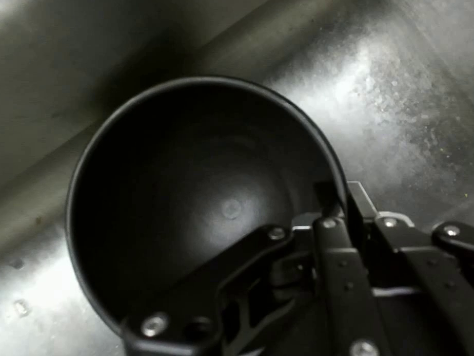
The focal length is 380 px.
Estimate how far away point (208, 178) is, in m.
0.20
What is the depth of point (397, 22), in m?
0.20
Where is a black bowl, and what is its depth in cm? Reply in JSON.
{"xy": [209, 161], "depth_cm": 20.2}
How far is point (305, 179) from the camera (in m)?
0.19
